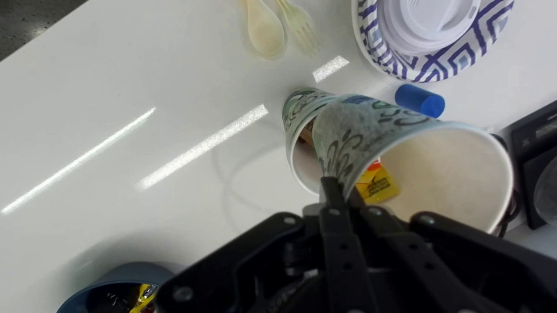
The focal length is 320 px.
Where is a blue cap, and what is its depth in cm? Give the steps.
Pixel: (416, 99)
Endpoints: (396, 91), (444, 108)
Span in pixels = √((444 - 396)² + (108 - 91)²) = 51 px
Actual span ≈ 6.2 cm
Distance from the camera = focal length · actual span / span in pixels = 320 · 6.2 / 51 = 38.9 cm
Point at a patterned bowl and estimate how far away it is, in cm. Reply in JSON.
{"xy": [430, 68], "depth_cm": 32.6}
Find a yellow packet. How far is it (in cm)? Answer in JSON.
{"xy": [376, 186], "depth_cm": 22.5}
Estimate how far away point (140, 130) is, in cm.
36.9
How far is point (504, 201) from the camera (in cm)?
16.4
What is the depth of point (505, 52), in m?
0.396
